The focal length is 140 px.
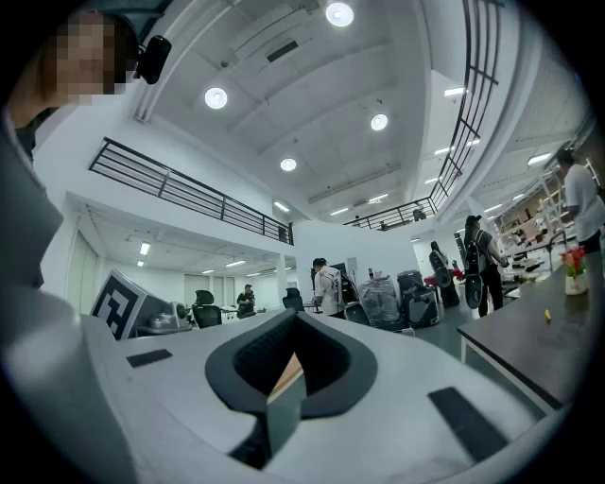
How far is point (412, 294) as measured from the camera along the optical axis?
2190 millimetres

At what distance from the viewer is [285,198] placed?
600.4cm

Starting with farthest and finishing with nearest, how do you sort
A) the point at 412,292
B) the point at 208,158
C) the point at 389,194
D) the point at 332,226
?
the point at 389,194
the point at 332,226
the point at 208,158
the point at 412,292

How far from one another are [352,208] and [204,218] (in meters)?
8.11

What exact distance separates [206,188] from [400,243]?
18.202 ft

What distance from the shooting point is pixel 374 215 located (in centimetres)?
589.7

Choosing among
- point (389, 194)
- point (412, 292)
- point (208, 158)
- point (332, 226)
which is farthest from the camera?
point (389, 194)

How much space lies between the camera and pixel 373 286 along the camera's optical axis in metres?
2.65

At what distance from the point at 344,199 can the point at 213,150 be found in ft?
23.42

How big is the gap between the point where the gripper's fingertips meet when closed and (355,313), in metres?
1.92

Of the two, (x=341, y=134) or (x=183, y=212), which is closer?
(x=183, y=212)

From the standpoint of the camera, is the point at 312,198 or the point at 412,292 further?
the point at 312,198

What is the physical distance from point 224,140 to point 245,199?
2.02 m

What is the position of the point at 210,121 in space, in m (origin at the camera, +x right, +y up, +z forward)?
(-2.675, 3.597, 3.152)

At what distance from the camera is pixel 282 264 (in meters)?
4.90

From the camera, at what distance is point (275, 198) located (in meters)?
5.92

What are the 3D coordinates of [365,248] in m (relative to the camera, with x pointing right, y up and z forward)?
(2.056, -0.235, 4.208)

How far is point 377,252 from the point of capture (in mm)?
4013

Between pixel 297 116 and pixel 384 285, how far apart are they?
535.9 centimetres

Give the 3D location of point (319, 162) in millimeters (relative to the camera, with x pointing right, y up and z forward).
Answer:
(858, 3383, 5689)

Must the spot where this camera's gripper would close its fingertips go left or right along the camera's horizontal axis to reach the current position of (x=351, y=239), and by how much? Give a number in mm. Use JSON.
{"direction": "right", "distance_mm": 1694}

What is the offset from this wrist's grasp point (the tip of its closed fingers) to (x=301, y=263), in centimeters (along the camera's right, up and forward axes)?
(7.9, -78.6, 512.8)

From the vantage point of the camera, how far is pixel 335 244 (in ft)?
15.42

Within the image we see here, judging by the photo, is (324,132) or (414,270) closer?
(414,270)

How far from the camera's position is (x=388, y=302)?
7.966ft

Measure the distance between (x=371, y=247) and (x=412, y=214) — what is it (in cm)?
356.1

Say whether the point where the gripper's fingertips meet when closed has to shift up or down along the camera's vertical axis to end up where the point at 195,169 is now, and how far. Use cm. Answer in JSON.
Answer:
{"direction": "up", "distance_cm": 186.5}
